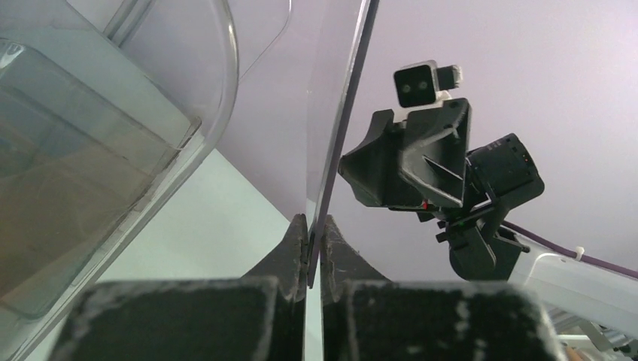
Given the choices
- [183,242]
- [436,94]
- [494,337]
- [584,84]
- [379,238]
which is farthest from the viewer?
[379,238]

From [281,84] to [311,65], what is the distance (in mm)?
68

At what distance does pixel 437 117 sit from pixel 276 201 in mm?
477

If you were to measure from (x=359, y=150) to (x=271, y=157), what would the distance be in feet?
1.413

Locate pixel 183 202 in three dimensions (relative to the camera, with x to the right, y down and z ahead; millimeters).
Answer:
(-199, 30, 468)

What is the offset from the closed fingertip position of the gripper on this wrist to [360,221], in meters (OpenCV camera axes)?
(0.085, 0.067, 0.542)

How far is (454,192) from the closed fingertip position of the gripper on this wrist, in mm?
148

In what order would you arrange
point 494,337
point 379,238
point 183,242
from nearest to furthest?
point 494,337, point 183,242, point 379,238

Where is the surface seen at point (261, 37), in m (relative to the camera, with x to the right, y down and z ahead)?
(-0.109, -0.264, 0.592)

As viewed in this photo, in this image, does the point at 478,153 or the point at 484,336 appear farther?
the point at 478,153

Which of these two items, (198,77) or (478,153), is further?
(198,77)

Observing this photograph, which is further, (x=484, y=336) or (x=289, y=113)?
(x=289, y=113)

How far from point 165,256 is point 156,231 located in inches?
1.38

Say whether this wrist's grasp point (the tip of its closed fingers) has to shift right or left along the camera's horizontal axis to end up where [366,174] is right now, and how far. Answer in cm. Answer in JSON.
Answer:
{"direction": "right", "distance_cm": 3.9}

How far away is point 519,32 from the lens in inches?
20.68

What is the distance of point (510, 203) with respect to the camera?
0.324 m

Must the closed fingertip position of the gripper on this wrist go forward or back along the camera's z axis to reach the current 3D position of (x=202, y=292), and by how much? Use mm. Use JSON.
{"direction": "back", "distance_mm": 115}

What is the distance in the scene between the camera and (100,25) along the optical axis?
1.913ft

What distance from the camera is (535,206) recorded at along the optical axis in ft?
2.013

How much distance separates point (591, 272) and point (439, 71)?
9.95 inches

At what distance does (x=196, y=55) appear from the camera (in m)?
0.618

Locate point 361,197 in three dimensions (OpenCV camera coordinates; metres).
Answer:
(0.036, 0.014, 0.284)

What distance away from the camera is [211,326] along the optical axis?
0.032 m

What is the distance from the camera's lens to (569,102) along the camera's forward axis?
54.6 centimetres

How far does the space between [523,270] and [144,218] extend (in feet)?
1.425

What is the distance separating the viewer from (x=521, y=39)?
52.8cm

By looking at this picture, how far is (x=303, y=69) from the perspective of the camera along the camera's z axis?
601 mm
